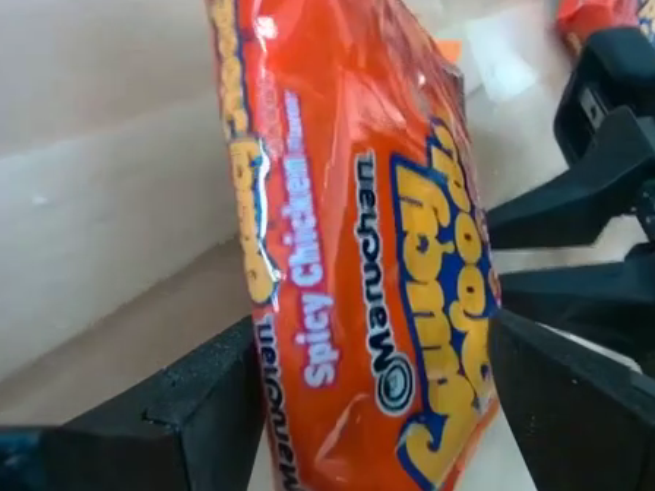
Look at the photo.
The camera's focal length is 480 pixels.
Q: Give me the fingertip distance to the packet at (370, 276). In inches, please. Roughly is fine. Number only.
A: 1
